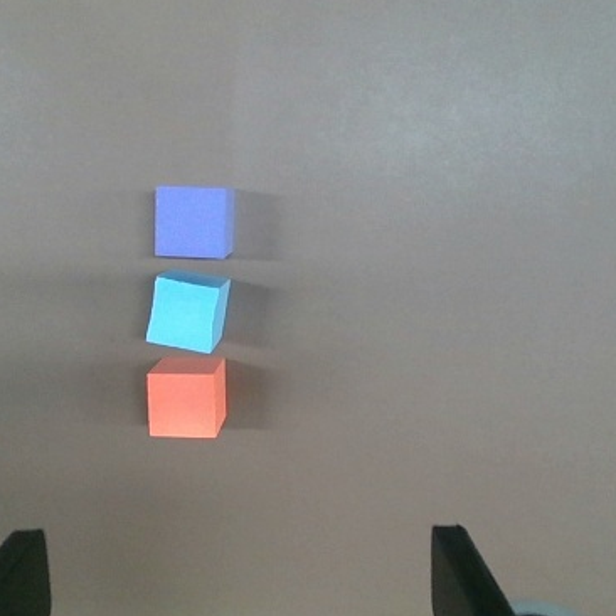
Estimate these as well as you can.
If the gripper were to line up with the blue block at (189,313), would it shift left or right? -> Pretty sure it's left.
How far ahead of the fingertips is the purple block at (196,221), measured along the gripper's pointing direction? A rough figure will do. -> Close to 16 inches.
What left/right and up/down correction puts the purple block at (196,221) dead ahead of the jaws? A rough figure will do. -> 2 inches left and 3 inches up should do it.
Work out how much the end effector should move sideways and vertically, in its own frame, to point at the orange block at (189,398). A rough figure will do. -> Aligning the claw with the orange block at (189,398) in the tool frame takes 3 inches left and 3 inches down.
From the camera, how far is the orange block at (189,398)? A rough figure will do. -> Roughly 23 inches.
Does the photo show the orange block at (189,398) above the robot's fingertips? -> Yes.
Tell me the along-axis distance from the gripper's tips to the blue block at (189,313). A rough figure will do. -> Something like 16 inches.
